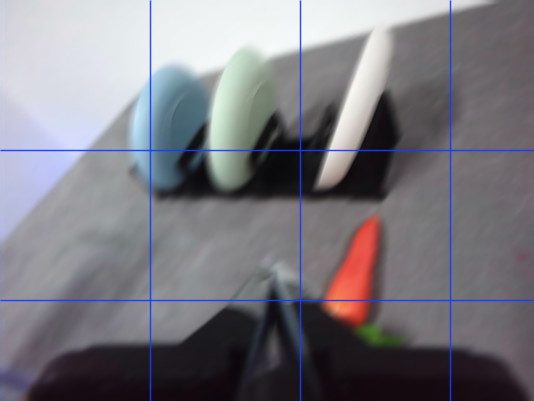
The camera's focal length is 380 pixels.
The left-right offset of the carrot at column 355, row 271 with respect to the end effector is 0.083 metres right.
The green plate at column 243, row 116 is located 0.354 metres from the end effector's fingertips.
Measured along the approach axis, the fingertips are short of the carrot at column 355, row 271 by 0.212 metres.
